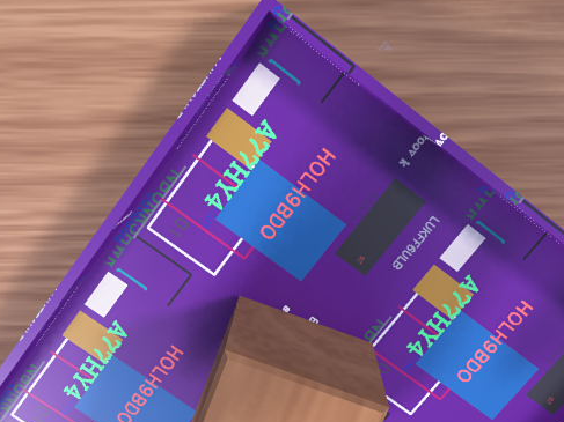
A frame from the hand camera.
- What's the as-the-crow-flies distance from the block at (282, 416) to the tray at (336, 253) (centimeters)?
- approx 5.0 cm
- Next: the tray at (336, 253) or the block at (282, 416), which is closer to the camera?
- The closer one is the block.
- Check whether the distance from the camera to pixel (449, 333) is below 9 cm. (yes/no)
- No.
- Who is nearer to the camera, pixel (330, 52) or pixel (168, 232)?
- Pixel (330, 52) is in front.
